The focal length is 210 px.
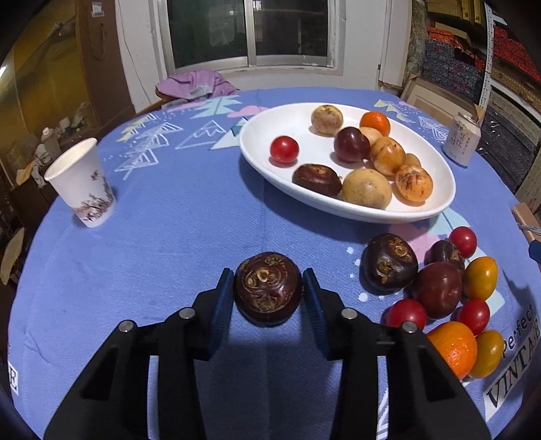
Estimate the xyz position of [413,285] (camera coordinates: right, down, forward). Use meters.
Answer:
(0.100, 0.042, 0.112)

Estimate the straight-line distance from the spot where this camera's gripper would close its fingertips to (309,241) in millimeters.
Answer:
47

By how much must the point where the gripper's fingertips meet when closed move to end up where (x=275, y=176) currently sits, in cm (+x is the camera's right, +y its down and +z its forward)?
(0.6, -6.9, 1.9)

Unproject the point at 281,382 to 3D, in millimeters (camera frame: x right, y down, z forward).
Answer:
(8, 90, 93)

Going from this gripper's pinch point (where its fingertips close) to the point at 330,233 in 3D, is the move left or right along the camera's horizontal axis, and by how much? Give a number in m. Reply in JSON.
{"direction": "right", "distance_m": 0.050}

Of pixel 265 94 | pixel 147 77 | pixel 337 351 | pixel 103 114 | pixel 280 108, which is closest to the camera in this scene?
pixel 337 351

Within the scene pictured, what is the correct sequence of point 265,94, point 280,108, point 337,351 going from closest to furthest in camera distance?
point 337,351, point 280,108, point 265,94

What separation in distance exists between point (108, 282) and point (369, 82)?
5.413 ft

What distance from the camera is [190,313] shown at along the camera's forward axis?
76mm

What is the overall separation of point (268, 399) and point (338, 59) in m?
1.584

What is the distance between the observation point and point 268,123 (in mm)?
252

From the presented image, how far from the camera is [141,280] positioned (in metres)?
0.137

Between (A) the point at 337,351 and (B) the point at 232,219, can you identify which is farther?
(B) the point at 232,219

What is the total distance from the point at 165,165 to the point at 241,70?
3.760 ft

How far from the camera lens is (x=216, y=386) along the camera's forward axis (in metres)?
0.090

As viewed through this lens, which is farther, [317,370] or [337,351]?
[317,370]

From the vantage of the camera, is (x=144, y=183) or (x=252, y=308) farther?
(x=144, y=183)

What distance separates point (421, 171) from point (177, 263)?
0.756 feet

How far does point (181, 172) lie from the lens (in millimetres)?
230

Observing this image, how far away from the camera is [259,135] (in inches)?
9.17

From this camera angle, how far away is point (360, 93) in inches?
18.19

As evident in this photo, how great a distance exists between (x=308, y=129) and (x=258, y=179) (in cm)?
12.9

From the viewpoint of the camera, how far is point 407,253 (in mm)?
121

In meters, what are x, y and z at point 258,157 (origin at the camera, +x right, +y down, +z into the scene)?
(-0.009, -0.065, 0.200)

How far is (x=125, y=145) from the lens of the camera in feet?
1.024

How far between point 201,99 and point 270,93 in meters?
0.596

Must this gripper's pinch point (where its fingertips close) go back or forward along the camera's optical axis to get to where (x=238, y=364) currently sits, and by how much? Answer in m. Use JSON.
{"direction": "back", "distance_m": 0.030}
